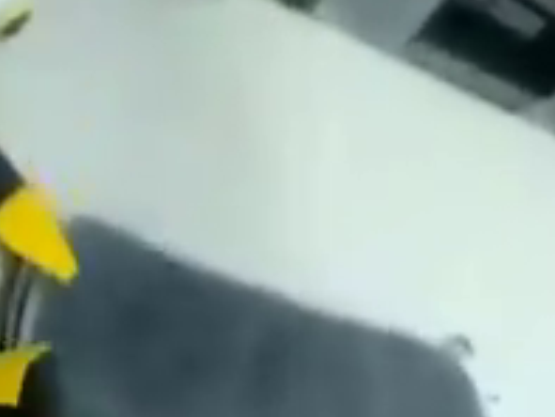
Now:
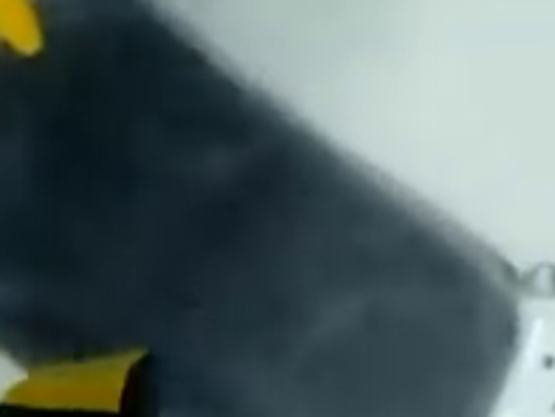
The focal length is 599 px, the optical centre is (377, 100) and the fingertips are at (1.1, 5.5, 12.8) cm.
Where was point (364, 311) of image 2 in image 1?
[382, 410]
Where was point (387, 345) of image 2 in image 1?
out of view
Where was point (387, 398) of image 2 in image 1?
out of view
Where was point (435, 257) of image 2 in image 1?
[401, 357]
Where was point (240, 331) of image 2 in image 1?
out of view
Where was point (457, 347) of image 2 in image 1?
[445, 411]
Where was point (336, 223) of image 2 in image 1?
[333, 356]
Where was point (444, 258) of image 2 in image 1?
[406, 356]
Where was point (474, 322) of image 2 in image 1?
[446, 391]
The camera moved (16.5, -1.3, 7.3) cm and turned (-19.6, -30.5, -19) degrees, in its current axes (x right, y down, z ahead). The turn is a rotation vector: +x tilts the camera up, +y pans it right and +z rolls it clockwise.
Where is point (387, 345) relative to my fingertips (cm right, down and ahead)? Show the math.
Match in image 1: out of view, so can't triangulate
Depth by eye ≈ 30.8 cm
Right of the camera ≈ 0.5 cm
Down from the camera ≈ 13.4 cm
Offset = (right, down, depth) - fingertips = (0.5, 13.4, 30.8) - (1.1, 5.5, 12.8) = (-0.6, 7.9, 18.0) cm
If I closed now, would that point be between the fingertips? no
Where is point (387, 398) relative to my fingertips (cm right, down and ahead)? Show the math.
Match in image 1: out of view, so can't triangulate
Depth by eye ≈ 29.9 cm
Right of the camera ≈ 0.5 cm
Down from the camera ≈ 16.3 cm
Offset = (right, down, depth) - fingertips = (0.5, 16.3, 29.9) - (1.1, 5.5, 12.8) = (-0.6, 10.8, 17.1) cm
If I closed now, would that point be between the fingertips? no
